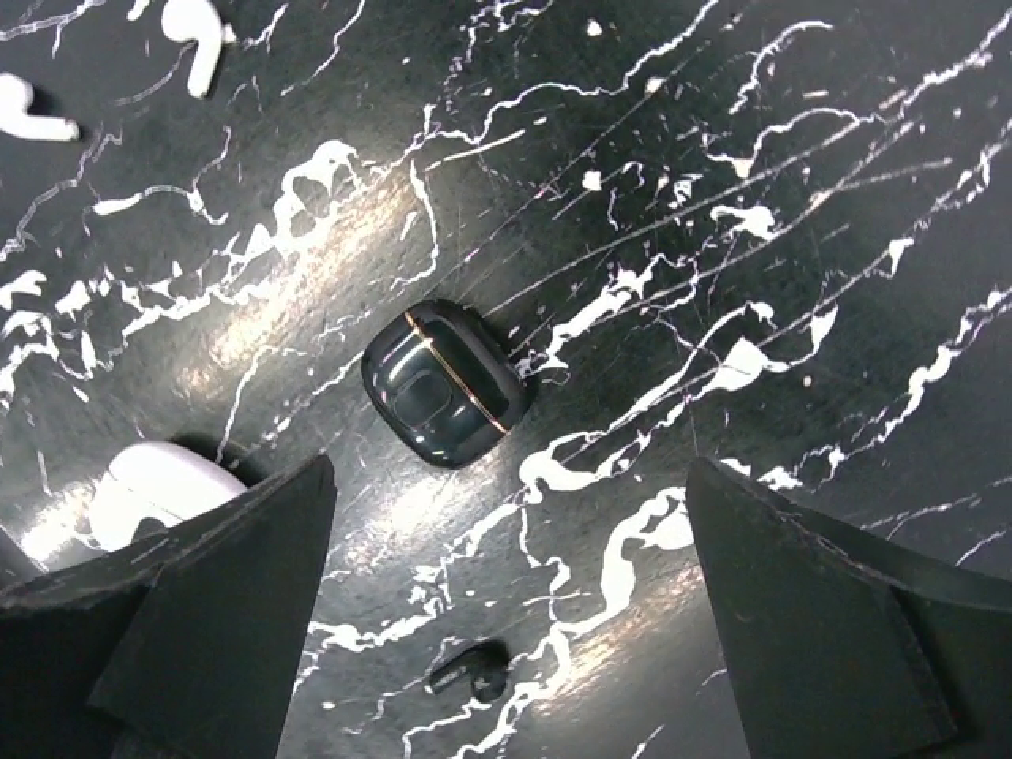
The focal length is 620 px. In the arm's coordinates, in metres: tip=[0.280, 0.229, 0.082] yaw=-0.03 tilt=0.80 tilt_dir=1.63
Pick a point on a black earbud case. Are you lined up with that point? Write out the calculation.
Black earbud case: at (445, 385)
Spot straight below the gripper: (525, 425)
Offset right in the image: about -0.024 m
Offset up in the image: about 0.015 m
Image right, in the arm's axes = (cos(yaw), sin(yaw)) = (cos(-0.03), sin(-0.03)) = (1.000, -0.030)
Image up, in the arm's axes = (-sin(yaw), cos(yaw)) = (0.030, 1.000)
Move = offset right * image right + offset up * image up = -0.024 * (1.000, -0.030) + 0.015 * (0.030, 1.000) = (-0.024, 0.016) m
New position = tip + move = (0.280, 0.229) + (-0.024, 0.016) = (0.256, 0.245) m
Distance to move = sqrt((-0.024)^2 + 0.016^2) = 0.029 m
Lined up (within 0.02 m)? 0.029 >= 0.02, so no
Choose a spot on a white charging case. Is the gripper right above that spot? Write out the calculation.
White charging case: at (151, 489)
Spot straight below the gripper: (525, 425)
Offset right in the image: about -0.127 m
Offset up in the image: about -0.020 m
Image right, in the arm's axes = (cos(yaw), sin(yaw)) = (cos(-0.03), sin(-0.03)) = (1.000, -0.030)
Image up, in the arm's axes = (-sin(yaw), cos(yaw)) = (0.030, 1.000)
Move = offset right * image right + offset up * image up = -0.127 * (1.000, -0.030) + (-0.020) * (0.030, 1.000) = (-0.128, -0.016) m
New position = tip + move = (0.280, 0.229) + (-0.128, -0.016) = (0.152, 0.213) m
Distance to move = sqrt((-0.128)^2 + (-0.016)^2) = 0.129 m
Lined up (within 0.02 m)? 0.129 >= 0.02, so no
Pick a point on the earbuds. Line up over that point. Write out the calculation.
Earbuds: at (24, 111)
Spot straight below the gripper: (525, 425)
Offset right in the image: about -0.179 m
Offset up in the image: about 0.114 m
Image right, in the arm's axes = (cos(yaw), sin(yaw)) = (cos(-0.03), sin(-0.03)) = (1.000, -0.030)
Image up, in the arm's axes = (-sin(yaw), cos(yaw)) = (0.030, 1.000)
Move = offset right * image right + offset up * image up = -0.179 * (1.000, -0.030) + 0.114 * (0.030, 1.000) = (-0.176, 0.119) m
New position = tip + move = (0.280, 0.229) + (-0.176, 0.119) = (0.104, 0.348) m
Distance to move = sqrt((-0.176)^2 + 0.119^2) = 0.212 m
Lined up before the move (within 0.02 m)? 0.212 >= 0.02, so no
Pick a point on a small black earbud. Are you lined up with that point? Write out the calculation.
Small black earbud: at (472, 675)
Spot straight below the gripper: (525, 425)
Offset right in the image: about -0.020 m
Offset up in the image: about -0.092 m
Image right, in the arm's axes = (cos(yaw), sin(yaw)) = (cos(-0.03), sin(-0.03)) = (1.000, -0.030)
Image up, in the arm's axes = (-sin(yaw), cos(yaw)) = (0.030, 1.000)
Move = offset right * image right + offset up * image up = -0.020 * (1.000, -0.030) + (-0.092) * (0.030, 1.000) = (-0.023, -0.091) m
New position = tip + move = (0.280, 0.229) + (-0.023, -0.091) = (0.257, 0.138) m
Distance to move = sqrt((-0.023)^2 + (-0.091)^2) = 0.094 m
Lined up (within 0.02 m)? 0.094 >= 0.02, so no
